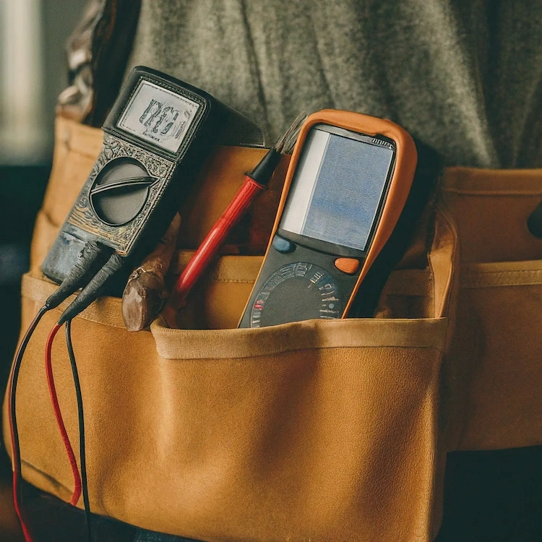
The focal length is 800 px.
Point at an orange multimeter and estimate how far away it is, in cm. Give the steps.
Pixel: (332, 216)
Endpoints: (280, 322), (378, 118)
Apparent size = √((378 - 280)² + (322 - 118)²) = 226 px
Physical size ≈ 14.9 cm
Depth = focal length · physical size / apparent size = 800 · 14.9 / 226 = 52.7 cm
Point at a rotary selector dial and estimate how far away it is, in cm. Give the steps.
Pixel: (293, 289)
Endpoints: (252, 306), (338, 286)
Apparent size = √((338 - 252)² + (306 - 286)²) = 88 px
Physical size ≈ 5.8 cm
Depth = focal length · physical size / apparent size = 800 · 5.8 / 88 = 52.7 cm
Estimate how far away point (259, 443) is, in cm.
51.0
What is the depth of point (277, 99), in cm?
59.3
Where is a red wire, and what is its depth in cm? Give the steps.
Pixel: (60, 418)
Endpoints: (51, 329), (76, 503)
Apparent size = √((76 - 51)² + (503 - 329)²) = 176 px
Physical size ≈ 11.7 cm
Depth = focal length · physical size / apparent size = 800 · 11.7 / 176 = 53.2 cm
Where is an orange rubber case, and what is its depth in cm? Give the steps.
Pixel: (394, 183)
Endpoints: (341, 317), (371, 116)
Apparent size = √((371 - 341)² + (317 - 116)²) = 203 px
Physical size ≈ 13.0 cm
Depth = focal length · physical size / apparent size = 800 · 13.0 / 203 = 51.2 cm
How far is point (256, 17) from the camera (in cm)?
58.6
